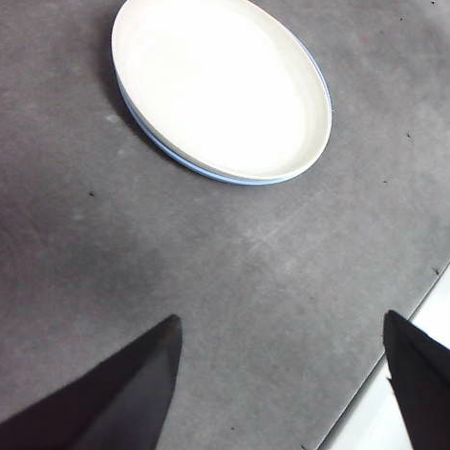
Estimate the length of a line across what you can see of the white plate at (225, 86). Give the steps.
Physical size ≈ 20.4 cm
Edges: (118, 12), (321, 151)
Size in pixels = √((321 - 118)² + (151 - 12)²) = 246 px
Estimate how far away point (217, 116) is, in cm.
38.9
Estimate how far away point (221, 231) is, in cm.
35.7
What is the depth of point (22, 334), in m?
0.27
